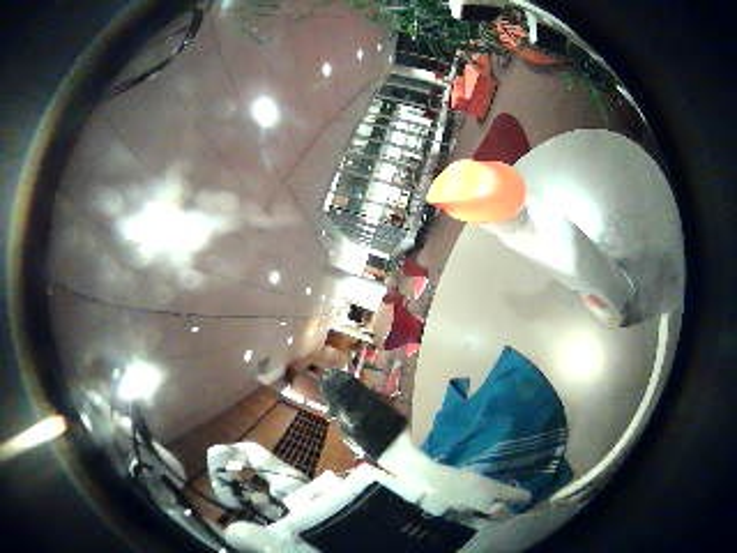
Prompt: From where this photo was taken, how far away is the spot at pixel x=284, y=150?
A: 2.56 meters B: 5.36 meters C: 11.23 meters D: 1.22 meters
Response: A

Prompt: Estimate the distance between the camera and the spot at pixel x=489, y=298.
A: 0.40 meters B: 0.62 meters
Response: A

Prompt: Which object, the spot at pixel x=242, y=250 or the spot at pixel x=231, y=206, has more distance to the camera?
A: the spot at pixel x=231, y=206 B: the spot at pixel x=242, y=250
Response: B

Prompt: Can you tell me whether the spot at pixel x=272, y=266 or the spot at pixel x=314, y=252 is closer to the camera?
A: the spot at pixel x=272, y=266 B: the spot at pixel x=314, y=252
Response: A

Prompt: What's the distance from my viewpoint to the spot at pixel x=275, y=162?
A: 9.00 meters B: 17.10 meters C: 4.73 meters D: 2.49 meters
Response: D

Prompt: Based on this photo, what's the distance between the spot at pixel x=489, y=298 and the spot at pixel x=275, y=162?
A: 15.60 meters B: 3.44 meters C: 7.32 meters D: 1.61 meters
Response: B

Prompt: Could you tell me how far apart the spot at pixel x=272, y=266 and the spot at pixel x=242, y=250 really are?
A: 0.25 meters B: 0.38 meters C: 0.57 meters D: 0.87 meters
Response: D

